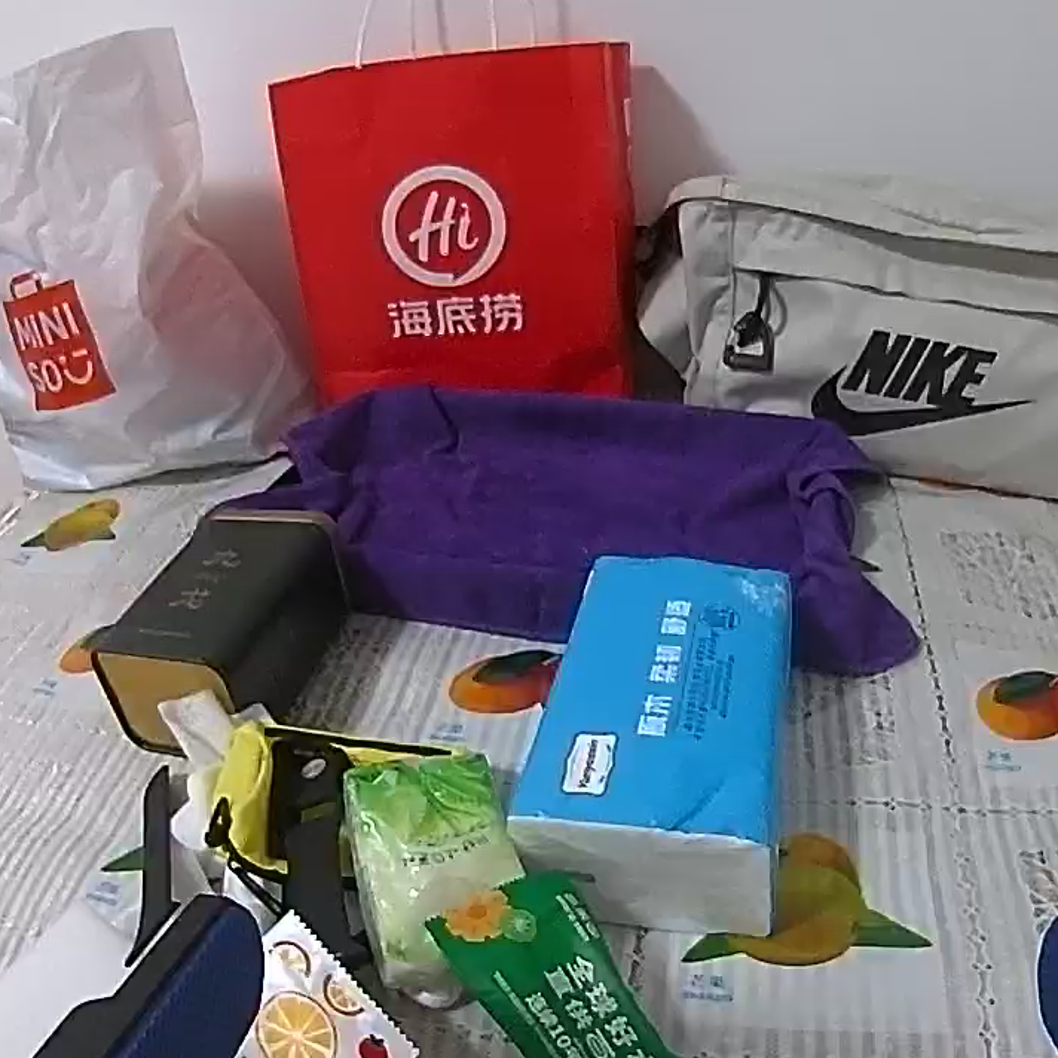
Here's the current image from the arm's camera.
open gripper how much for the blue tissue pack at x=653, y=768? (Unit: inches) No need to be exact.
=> 3 in wide.
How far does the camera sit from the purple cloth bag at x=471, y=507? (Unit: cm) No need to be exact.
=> Roughly 55 cm from the viewpoint.
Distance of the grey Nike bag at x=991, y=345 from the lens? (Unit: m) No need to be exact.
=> Approximately 0.53 m.
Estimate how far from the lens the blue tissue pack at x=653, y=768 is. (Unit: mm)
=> The blue tissue pack at x=653, y=768 sits about 306 mm away.
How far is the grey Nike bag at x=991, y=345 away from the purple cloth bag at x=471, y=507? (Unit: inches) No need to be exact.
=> 13 in
